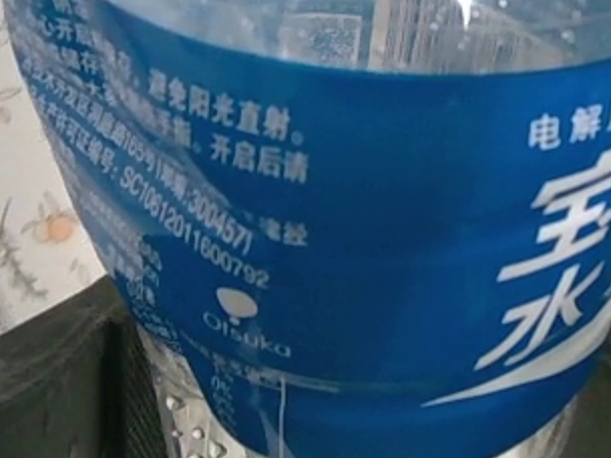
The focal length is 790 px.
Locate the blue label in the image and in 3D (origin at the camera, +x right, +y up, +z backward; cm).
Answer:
(374, 189), at (0.5, 0.3, -5.7)

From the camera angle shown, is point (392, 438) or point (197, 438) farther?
point (197, 438)

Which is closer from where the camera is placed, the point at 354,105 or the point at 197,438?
the point at 354,105

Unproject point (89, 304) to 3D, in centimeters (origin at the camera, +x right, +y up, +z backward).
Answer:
(-2.8, -1.0, -10.7)

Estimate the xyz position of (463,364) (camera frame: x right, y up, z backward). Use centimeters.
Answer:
(1.4, -1.2, -7.1)

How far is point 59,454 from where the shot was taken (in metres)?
0.084

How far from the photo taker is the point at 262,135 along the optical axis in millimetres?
56

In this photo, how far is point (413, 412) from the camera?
0.245ft

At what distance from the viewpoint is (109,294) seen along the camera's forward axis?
0.109m

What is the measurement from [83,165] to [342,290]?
27 millimetres

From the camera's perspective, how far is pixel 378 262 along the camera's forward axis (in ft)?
0.202

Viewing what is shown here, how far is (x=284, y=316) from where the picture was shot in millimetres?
67

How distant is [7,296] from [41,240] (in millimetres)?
26

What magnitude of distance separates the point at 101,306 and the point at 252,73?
0.194 feet

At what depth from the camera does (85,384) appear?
0.090 m

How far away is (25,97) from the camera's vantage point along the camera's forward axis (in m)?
0.333
